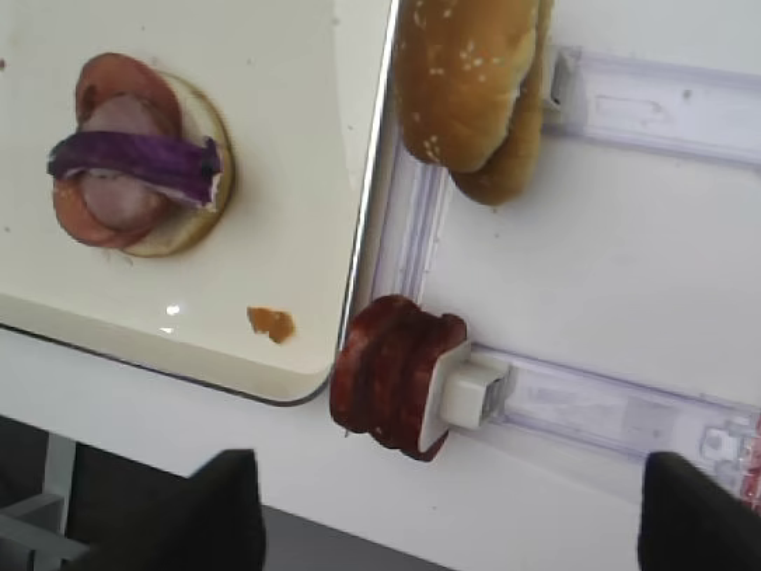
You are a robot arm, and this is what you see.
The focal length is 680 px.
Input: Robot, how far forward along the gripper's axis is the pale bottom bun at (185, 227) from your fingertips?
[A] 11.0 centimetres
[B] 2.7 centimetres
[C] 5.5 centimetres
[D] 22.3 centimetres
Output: [D] 22.3 centimetres
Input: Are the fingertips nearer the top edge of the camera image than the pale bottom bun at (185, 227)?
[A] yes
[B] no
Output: [B] no
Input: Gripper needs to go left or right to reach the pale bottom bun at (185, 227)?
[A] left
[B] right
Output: [A] left
